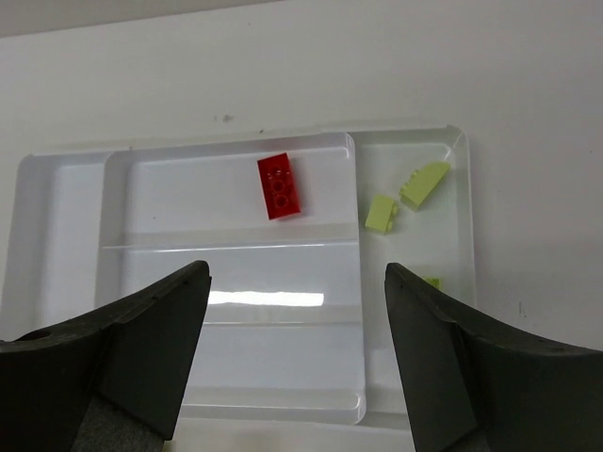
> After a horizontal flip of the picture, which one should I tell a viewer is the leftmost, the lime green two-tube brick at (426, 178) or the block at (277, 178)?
the lime green two-tube brick
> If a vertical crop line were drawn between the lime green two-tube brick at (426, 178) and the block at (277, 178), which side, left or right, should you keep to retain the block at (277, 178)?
left
